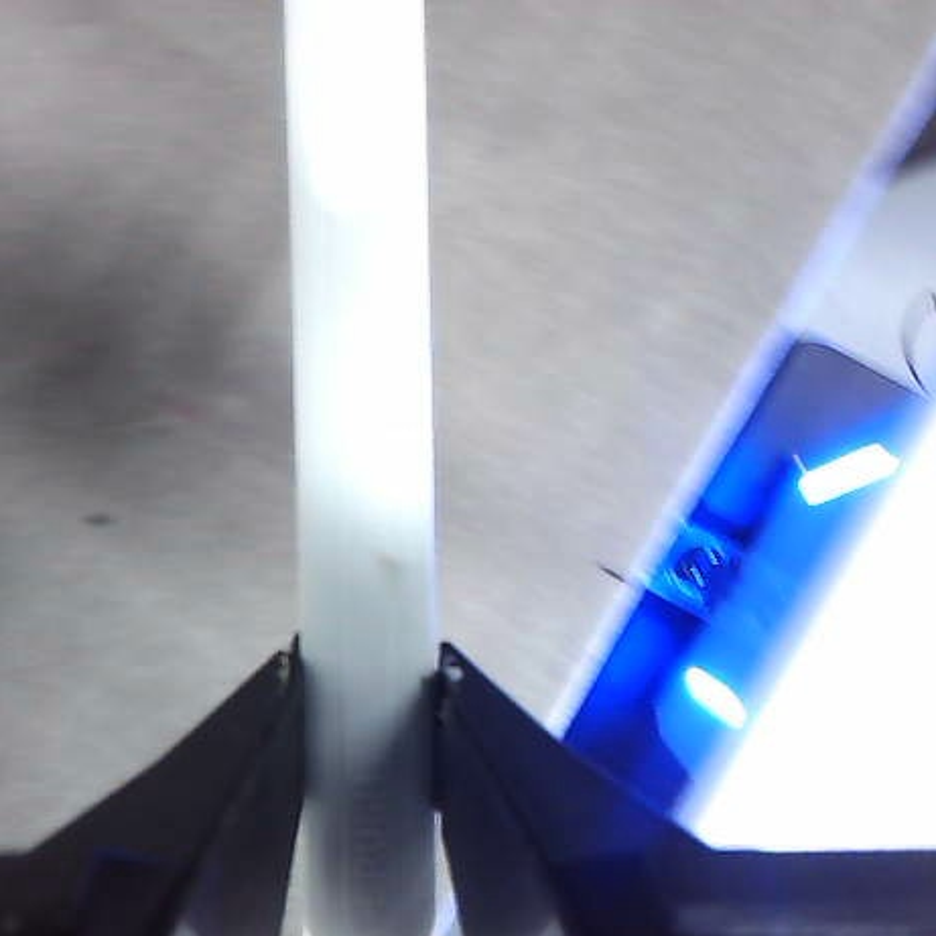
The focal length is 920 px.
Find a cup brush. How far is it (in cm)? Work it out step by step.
Location: (360, 407)
Opposite edges: (297, 488), (433, 485)
Apparent span = sqrt((433 - 297)**2 + (488 - 485)**2) = 136 px
Actual span ~ 1.7 cm
Distance = focal length * actual span / apparent span = 920 * 1.7 / 136 = 11.5 cm
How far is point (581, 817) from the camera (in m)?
0.08
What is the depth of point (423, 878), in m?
0.12
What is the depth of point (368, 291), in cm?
11.3
